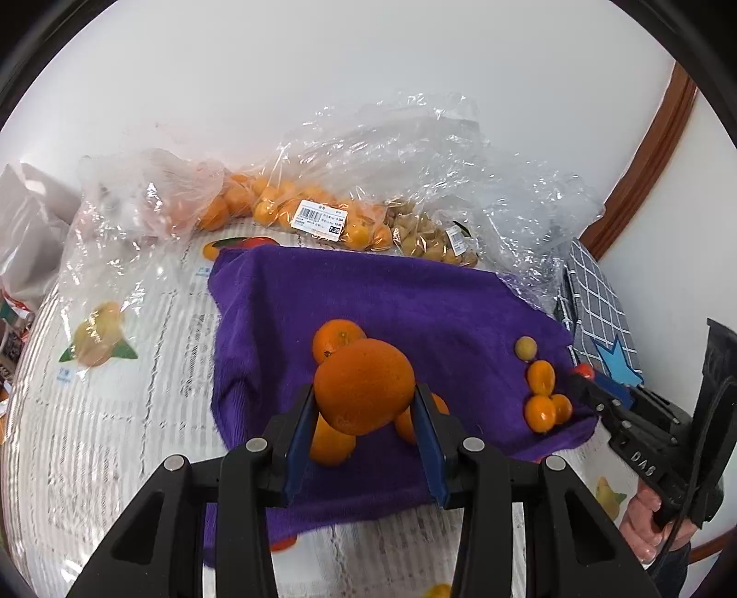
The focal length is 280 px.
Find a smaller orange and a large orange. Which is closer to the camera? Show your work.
Smaller orange: pixel (538, 410), depth ≈ 21.4 cm
Large orange: pixel (364, 385), depth ≈ 10.1 cm
Comparison: 10.1 < 21.4
Closer: large orange
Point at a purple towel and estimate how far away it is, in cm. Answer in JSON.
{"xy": [456, 320], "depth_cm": 28.7}
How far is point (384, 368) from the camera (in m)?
0.104
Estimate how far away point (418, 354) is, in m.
0.245
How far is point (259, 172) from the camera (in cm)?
28.9
